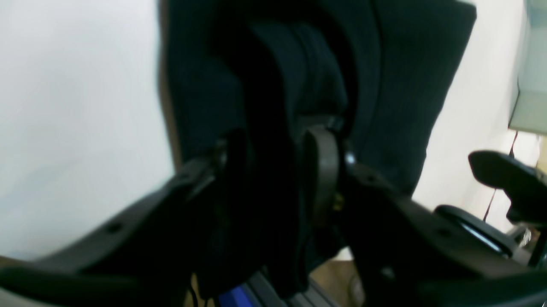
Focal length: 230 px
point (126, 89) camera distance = 0.125 meters
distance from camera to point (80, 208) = 0.124 meters
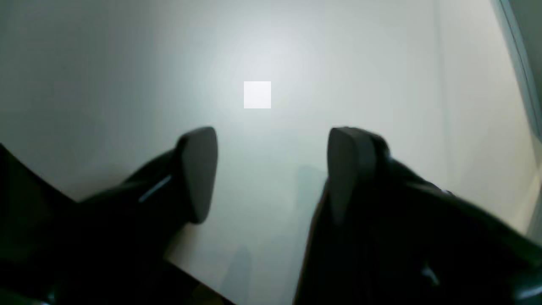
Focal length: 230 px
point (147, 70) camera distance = 0.185 meters
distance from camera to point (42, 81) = 0.156 meters
